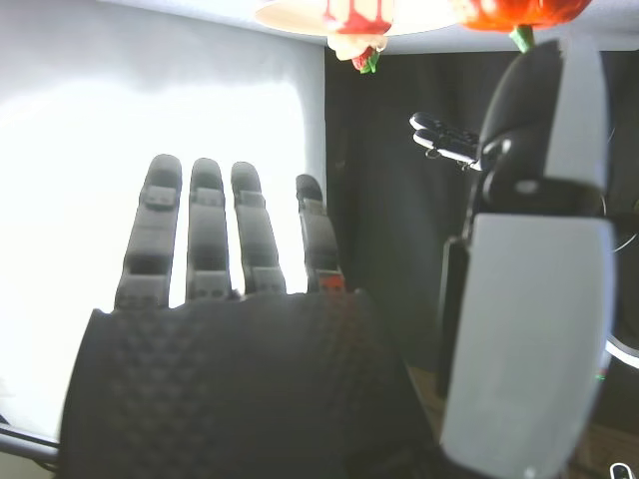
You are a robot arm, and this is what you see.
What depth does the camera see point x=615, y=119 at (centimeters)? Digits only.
70.9
